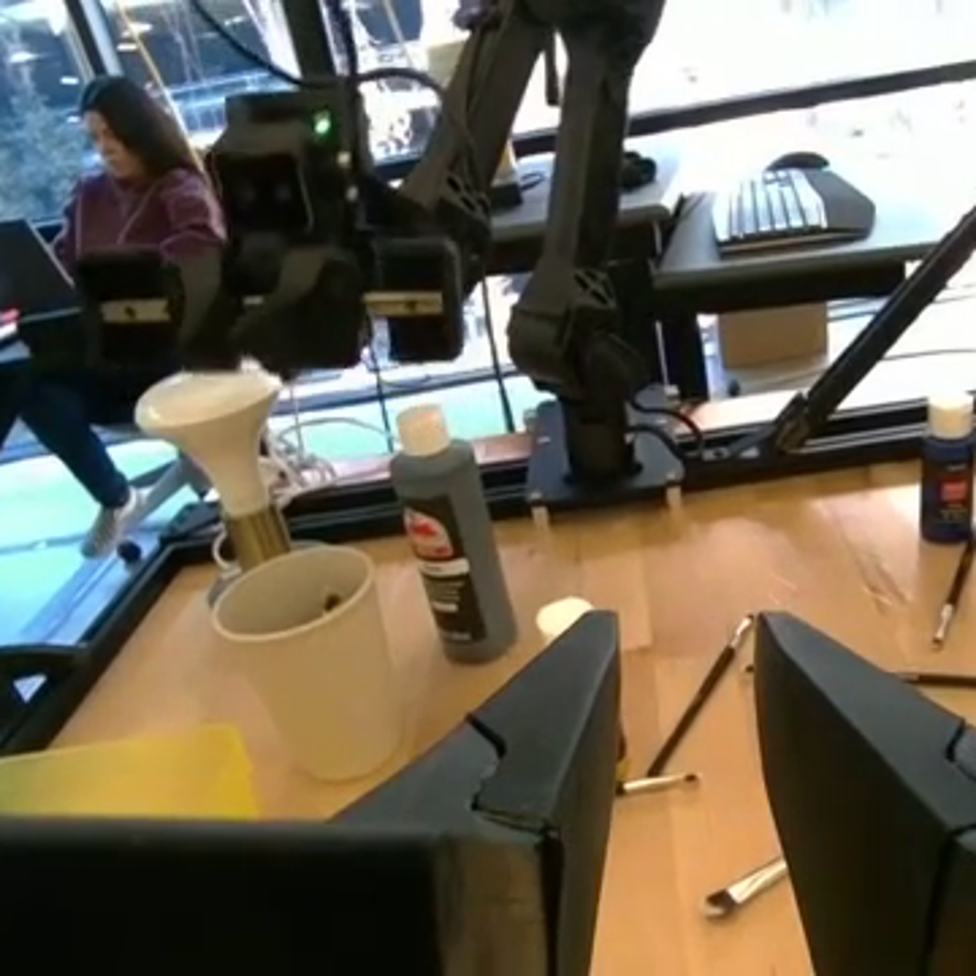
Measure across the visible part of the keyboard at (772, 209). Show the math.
Physical size ≈ 20.7 cm
Edge pixels: (715, 217), (865, 198)
Apparent size = √((865 − 715)² + (217 − 198)²) = 151 px
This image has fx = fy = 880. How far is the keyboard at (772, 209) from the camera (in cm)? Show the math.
Distance = focal length × physical size ÷ apparent size = 880 × 20.7 ÷ 151 = 120.6 cm
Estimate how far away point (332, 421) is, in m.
3.165
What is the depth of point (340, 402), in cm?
331.3
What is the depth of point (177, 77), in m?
3.067
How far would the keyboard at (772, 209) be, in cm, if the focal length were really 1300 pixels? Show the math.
Distance = focal length × physical size ÷ apparent size = 1300 × 20.7 ÷ 151 = 178.2 cm
